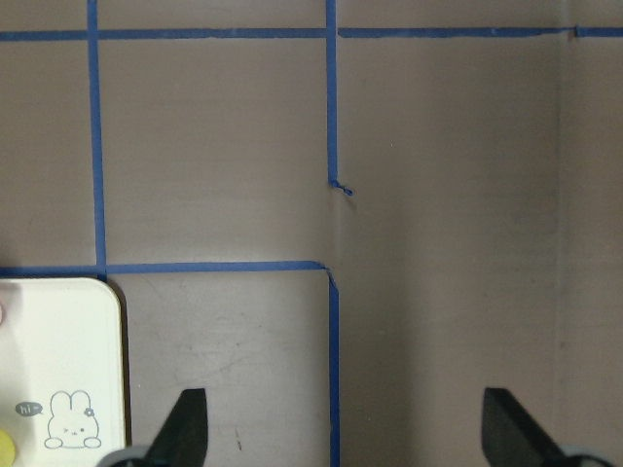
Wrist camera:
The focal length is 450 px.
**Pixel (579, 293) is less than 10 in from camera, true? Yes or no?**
no

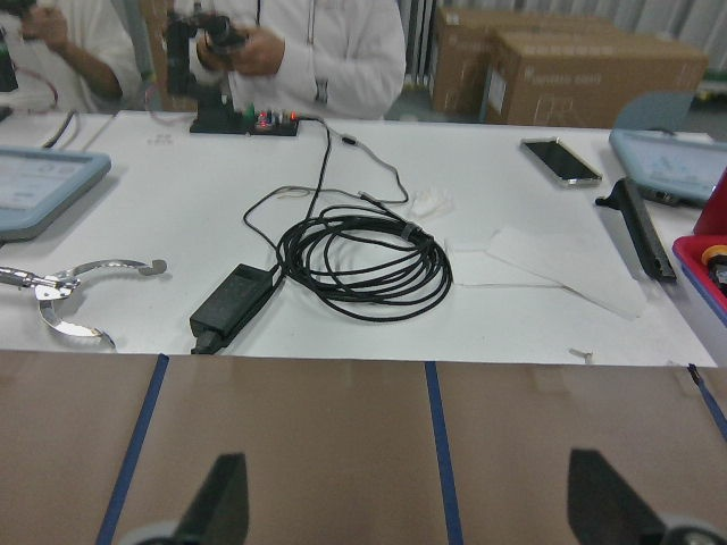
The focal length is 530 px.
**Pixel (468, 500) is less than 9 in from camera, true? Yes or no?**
no

